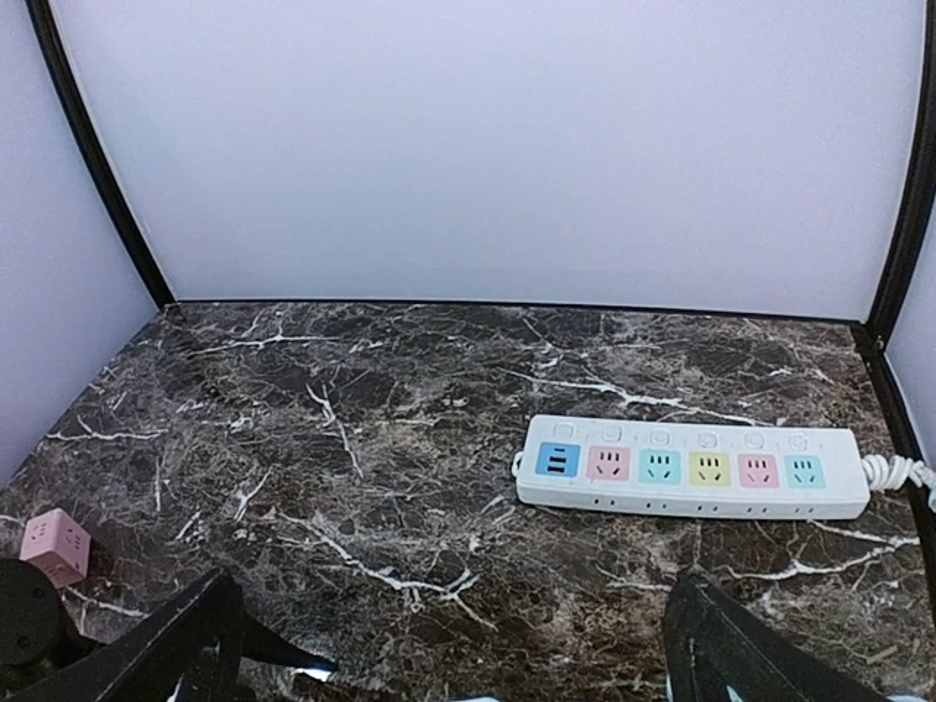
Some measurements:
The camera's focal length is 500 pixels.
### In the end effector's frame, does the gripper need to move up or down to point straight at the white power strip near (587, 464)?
down

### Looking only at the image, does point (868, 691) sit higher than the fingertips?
no

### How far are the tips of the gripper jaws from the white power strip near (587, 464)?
31.7 cm

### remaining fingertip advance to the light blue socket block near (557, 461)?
25.9 cm

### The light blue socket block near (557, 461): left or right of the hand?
right

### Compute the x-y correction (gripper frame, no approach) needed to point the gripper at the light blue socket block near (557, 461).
8.3 cm to the right and 16.4 cm down

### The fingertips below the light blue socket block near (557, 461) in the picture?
yes

